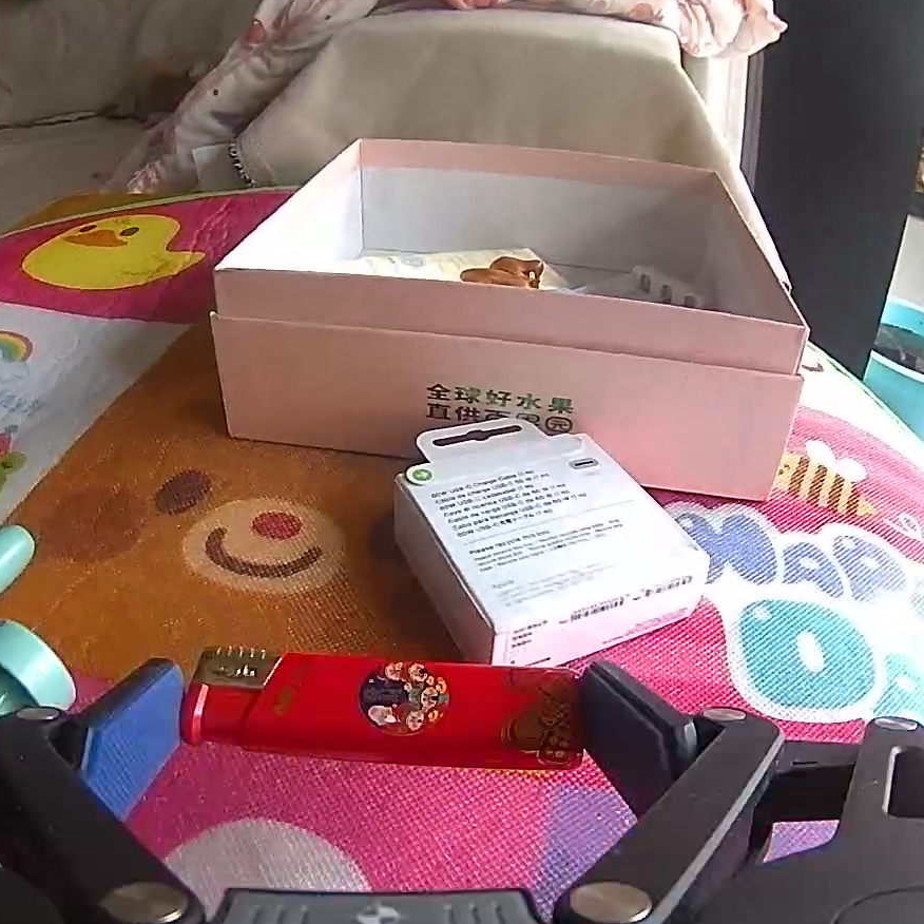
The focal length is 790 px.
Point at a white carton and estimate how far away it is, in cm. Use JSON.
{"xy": [547, 556], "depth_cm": 20.3}
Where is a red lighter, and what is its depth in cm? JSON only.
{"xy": [384, 709], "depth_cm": 12.9}
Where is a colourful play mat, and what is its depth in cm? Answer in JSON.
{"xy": [843, 619], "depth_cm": 20.8}
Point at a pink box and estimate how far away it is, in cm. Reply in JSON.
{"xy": [505, 366], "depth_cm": 24.5}
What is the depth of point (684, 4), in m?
0.50
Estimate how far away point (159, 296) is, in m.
0.40
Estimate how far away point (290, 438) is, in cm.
28.2
